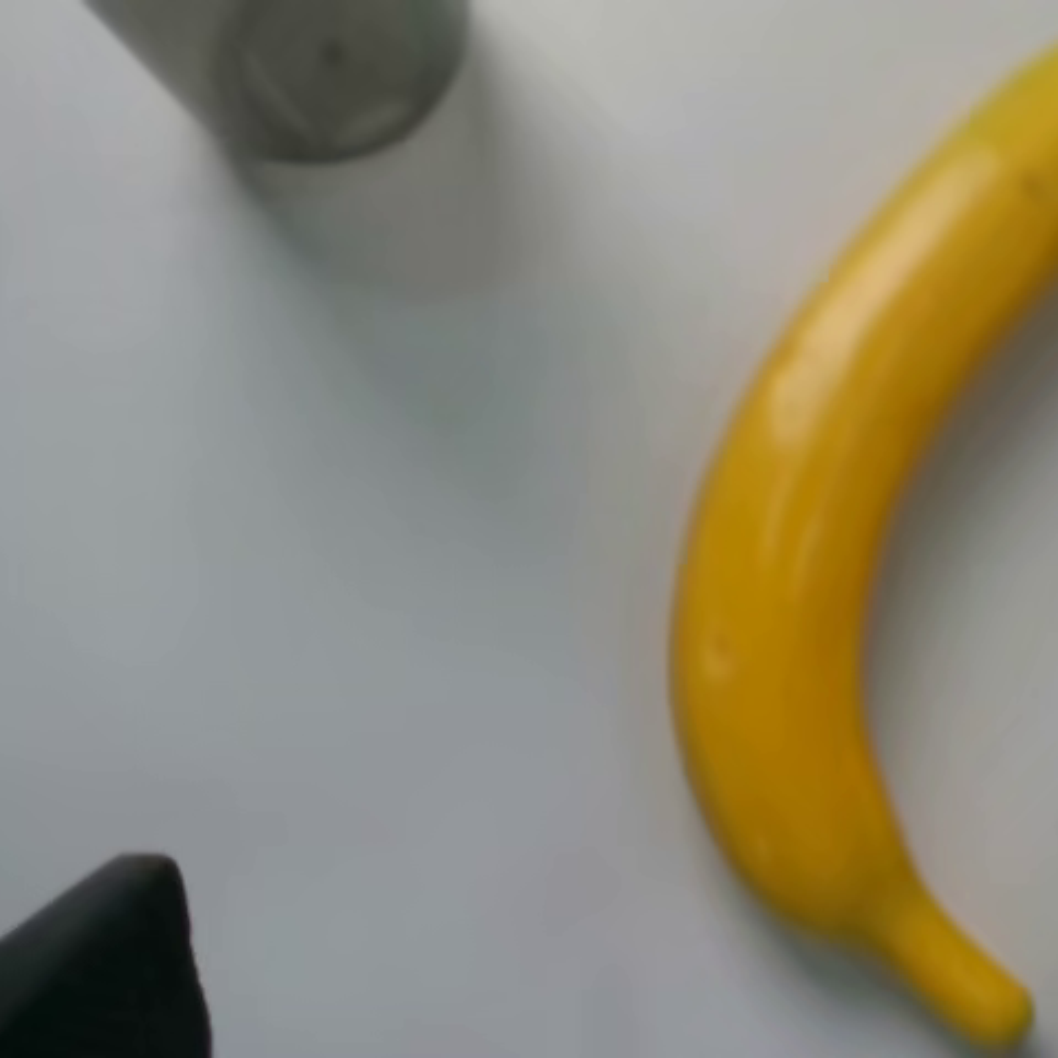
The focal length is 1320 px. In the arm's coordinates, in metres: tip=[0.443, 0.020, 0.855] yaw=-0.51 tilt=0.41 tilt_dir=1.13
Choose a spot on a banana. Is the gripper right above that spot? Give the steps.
Banana: pixel (832, 554)
Going straight down, the gripper lands at: (730, 727)
Gap right in the picture: about 0.018 m
Gap up in the picture: about 0.029 m
Picture right, in the arm's axes = (cos(yaw), sin(yaw)) = (cos(-0.51), sin(-0.51)) = (0.873, -0.488)
Picture up, in the arm's axes = (-sin(yaw), cos(yaw)) = (0.488, 0.873)
Move = gap right * picture right + gap up * picture up = 0.018 * (0.873, -0.488) + 0.029 * (0.488, 0.873) = (0.030, 0.017) m
New position = tip + move = (0.443, 0.020) + (0.030, 0.017) = (0.473, 0.037) m
Length of the move = sqrt(0.030^2 + 0.017^2) = 0.034 m
Lined up (within 0.02 m)? 0.034 >= 0.02, so no
